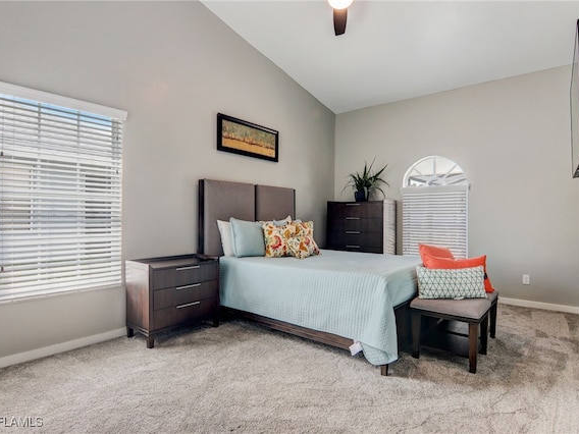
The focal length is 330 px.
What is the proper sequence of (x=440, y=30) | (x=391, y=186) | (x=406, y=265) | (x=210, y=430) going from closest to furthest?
(x=210, y=430)
(x=406, y=265)
(x=440, y=30)
(x=391, y=186)

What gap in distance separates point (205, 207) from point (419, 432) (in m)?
2.84

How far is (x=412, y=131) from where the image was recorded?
4.94m

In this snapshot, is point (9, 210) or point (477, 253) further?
point (477, 253)

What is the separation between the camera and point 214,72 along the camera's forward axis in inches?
152

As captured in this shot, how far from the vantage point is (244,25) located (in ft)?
12.9

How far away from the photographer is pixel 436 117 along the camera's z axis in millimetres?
4717

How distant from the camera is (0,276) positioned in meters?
2.38

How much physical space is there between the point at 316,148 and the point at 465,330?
3546 millimetres

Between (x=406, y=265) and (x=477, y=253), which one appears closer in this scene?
(x=406, y=265)

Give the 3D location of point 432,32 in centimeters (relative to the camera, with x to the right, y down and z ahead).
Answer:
(156, -201, 351)

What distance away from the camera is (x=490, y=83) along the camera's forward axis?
4291mm

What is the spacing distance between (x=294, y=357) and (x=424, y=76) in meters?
3.92

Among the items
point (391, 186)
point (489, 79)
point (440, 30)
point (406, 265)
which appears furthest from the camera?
point (391, 186)

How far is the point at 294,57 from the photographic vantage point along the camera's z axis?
14.5ft

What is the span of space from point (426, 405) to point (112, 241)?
2773 millimetres

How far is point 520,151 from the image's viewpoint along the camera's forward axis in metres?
4.08

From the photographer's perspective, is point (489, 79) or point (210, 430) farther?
point (489, 79)

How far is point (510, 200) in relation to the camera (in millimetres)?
4142

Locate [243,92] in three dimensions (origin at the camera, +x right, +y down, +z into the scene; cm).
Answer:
(-59, -160, 421)

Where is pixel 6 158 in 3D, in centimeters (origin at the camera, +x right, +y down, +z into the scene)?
(-204, -42, 242)

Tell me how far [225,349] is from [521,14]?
4168 mm

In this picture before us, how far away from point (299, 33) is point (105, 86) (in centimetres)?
224
